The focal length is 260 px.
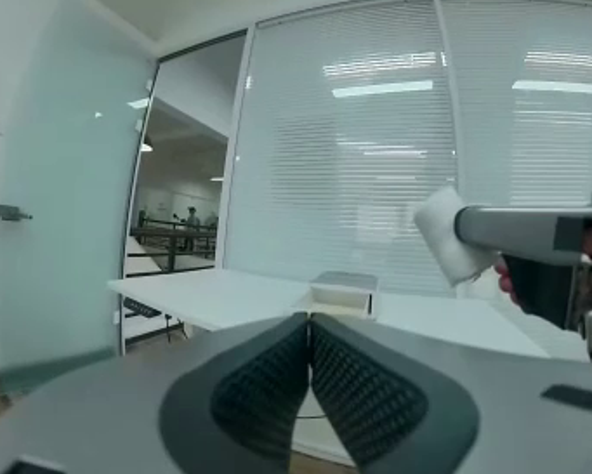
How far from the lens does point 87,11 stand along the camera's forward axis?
1004 mm

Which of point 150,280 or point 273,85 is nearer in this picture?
point 150,280

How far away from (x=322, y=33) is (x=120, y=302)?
2.20 metres

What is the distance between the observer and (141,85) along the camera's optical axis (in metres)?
1.55

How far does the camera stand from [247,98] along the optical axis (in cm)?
128.6

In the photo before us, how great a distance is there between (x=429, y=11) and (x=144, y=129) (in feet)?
6.55

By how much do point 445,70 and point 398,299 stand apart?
3.263 feet

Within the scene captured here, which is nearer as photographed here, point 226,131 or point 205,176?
point 226,131

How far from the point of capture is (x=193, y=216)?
357.9 cm

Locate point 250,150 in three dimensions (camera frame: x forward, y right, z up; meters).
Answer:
(1.272, -0.234, 0.437)

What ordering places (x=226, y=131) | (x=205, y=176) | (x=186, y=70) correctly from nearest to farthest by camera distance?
(x=186, y=70), (x=226, y=131), (x=205, y=176)

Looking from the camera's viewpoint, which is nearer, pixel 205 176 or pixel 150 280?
pixel 150 280

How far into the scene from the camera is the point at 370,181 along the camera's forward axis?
1054 millimetres

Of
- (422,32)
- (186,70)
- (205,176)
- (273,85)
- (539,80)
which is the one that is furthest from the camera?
(205,176)

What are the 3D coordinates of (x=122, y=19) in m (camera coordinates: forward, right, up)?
(1.236, -1.252, 1.440)

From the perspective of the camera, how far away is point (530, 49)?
728 mm

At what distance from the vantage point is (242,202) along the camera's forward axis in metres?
1.29

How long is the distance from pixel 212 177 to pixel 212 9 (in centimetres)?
227.2

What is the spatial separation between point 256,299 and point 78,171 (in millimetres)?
1403

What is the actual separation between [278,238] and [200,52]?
1726 mm

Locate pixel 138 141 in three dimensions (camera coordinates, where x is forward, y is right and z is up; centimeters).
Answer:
(165.4, -115.9, 65.0)

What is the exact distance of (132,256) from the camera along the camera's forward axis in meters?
2.77

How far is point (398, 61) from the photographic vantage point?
3.219 ft
